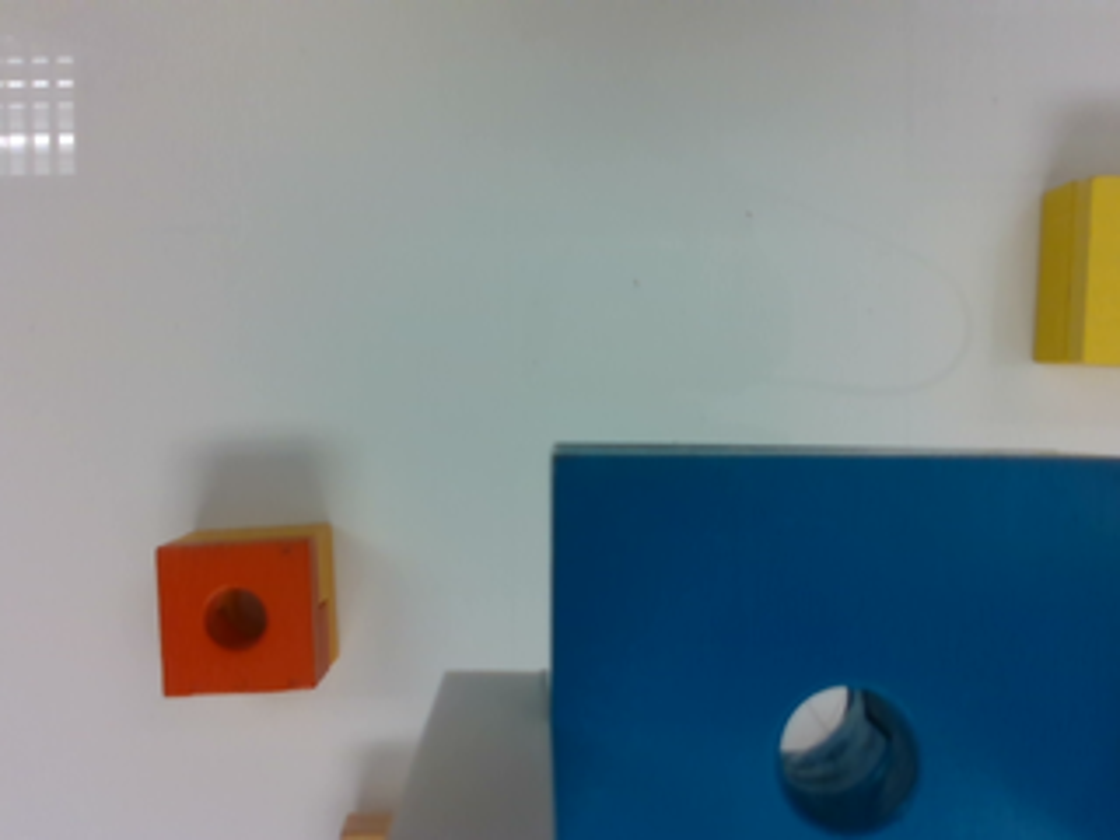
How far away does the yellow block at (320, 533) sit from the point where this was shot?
Roughly 29.9 centimeters

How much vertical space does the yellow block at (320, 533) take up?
Roughly 1.6 centimeters

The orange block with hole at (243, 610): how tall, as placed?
Roughly 3.0 centimeters

